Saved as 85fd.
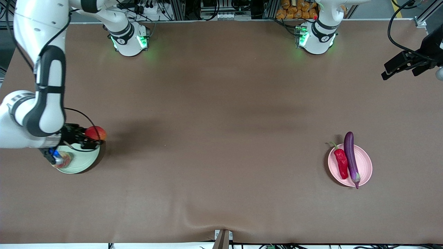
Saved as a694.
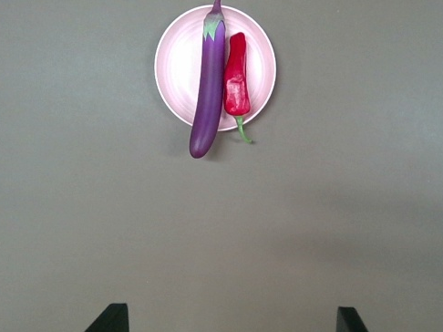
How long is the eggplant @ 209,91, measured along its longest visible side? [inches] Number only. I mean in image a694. 10
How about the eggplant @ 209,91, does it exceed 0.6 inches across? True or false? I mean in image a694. True
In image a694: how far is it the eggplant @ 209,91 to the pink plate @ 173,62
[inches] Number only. 4
